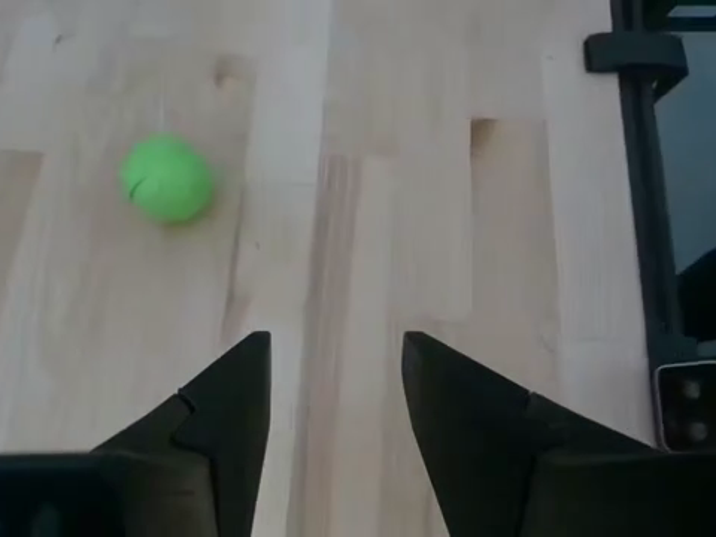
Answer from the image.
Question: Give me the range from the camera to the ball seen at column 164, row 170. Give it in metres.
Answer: 0.267

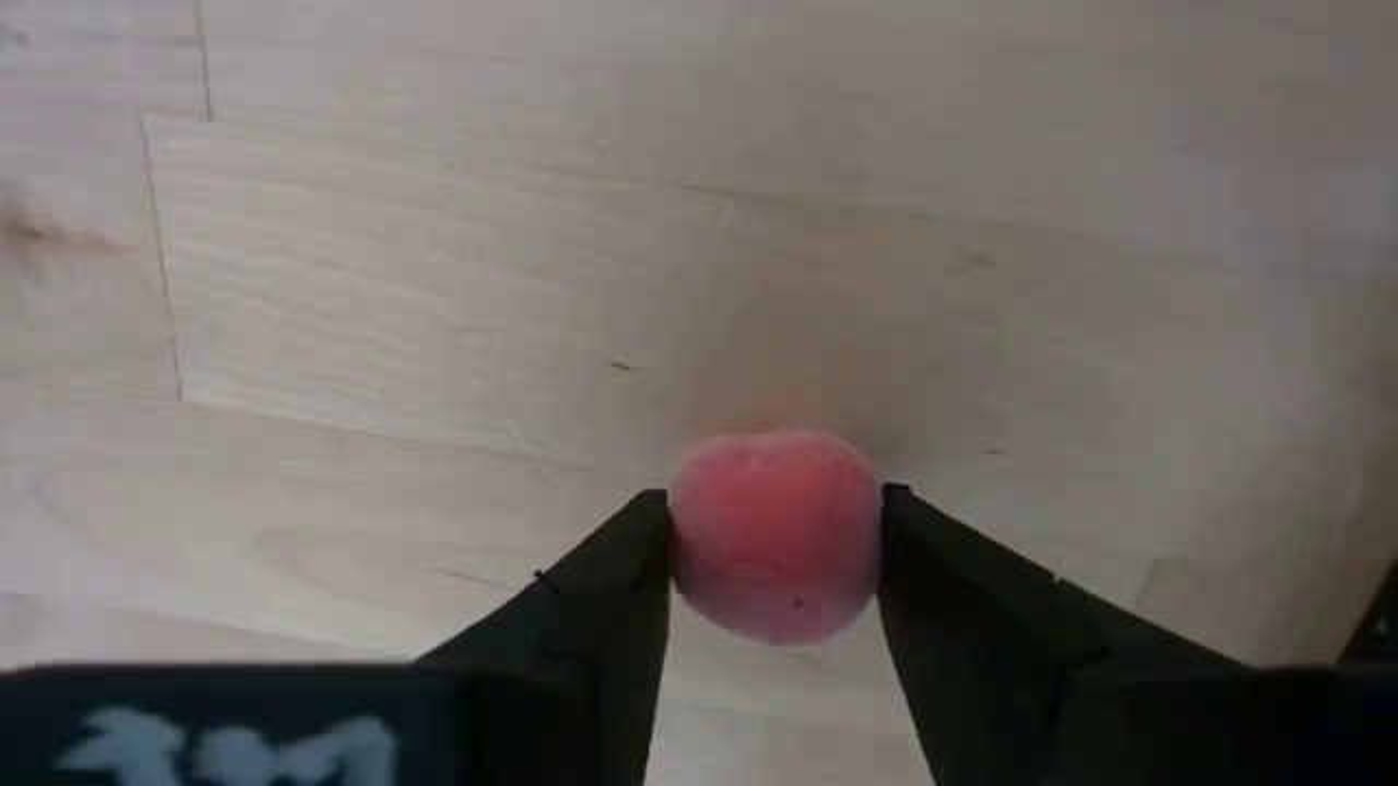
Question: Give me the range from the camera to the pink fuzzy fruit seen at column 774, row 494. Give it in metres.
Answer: 0.095

